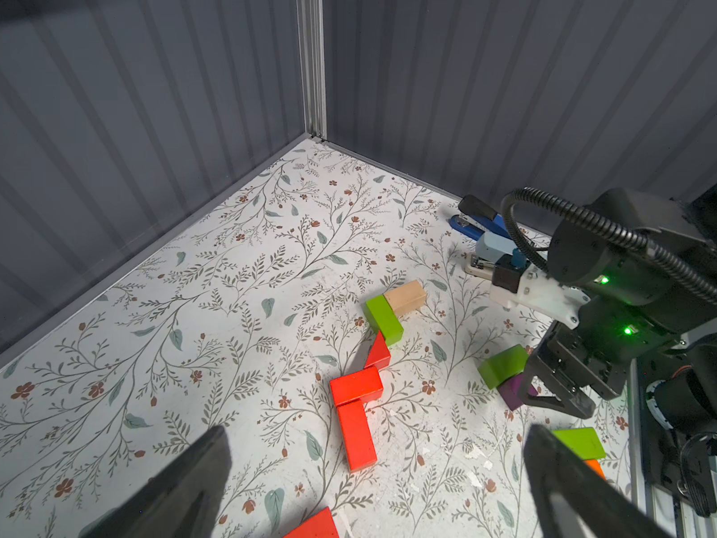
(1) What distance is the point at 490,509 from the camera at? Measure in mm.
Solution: 313mm.
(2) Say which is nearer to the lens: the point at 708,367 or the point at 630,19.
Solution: Pretty sure it's the point at 708,367.
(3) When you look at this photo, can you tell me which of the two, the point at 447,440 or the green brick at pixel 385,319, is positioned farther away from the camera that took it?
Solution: Looks like the green brick at pixel 385,319.
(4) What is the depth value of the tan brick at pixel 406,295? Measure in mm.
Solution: 436mm or so.
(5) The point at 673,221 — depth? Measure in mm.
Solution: It's 179mm away.
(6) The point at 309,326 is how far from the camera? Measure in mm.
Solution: That's 431mm.
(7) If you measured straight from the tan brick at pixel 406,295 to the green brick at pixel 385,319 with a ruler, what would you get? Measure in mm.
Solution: Just about 50mm.
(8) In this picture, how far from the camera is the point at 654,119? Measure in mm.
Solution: It's roughly 432mm from the lens.
